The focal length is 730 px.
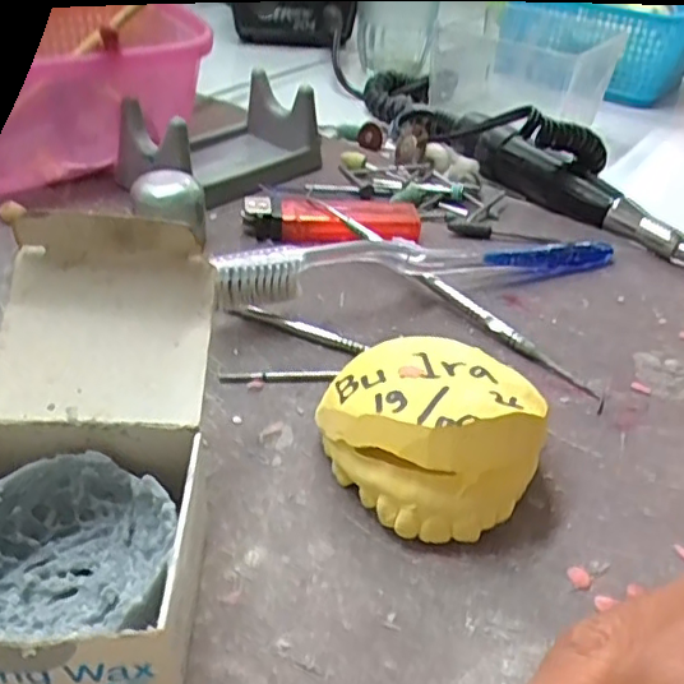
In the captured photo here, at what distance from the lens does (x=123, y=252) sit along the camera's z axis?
19.5cm

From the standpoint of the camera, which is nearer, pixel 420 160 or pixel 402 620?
pixel 402 620

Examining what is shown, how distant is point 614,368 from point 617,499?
6.7 cm

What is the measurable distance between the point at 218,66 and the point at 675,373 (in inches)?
18.08

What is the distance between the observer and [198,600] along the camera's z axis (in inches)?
6.89

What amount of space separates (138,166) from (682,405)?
250mm

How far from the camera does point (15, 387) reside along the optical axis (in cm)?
17.5

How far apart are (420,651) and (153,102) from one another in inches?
11.91

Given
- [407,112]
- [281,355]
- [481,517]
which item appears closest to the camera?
[481,517]

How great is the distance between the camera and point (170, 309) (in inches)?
7.60

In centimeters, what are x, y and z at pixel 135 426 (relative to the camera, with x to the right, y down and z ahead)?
(-4.9, 2.0, 17.1)

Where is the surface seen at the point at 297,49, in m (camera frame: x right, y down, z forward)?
(-0.035, -0.236, 0.584)

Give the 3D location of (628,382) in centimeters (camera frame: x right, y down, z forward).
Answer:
(10.2, 1.4, 25.8)

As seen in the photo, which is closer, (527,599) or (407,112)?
(527,599)

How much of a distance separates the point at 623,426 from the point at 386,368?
3.55 inches

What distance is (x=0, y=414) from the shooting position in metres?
0.169

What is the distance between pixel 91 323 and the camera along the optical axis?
188mm

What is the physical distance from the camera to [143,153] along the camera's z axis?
0.335m

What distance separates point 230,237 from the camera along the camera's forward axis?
0.320 metres

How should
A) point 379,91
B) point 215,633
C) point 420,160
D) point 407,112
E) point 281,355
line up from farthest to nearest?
point 379,91 → point 407,112 → point 420,160 → point 281,355 → point 215,633

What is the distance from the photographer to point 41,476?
6.72 inches

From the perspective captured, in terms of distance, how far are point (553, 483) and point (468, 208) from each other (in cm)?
17.7

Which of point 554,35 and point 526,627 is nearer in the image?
point 526,627
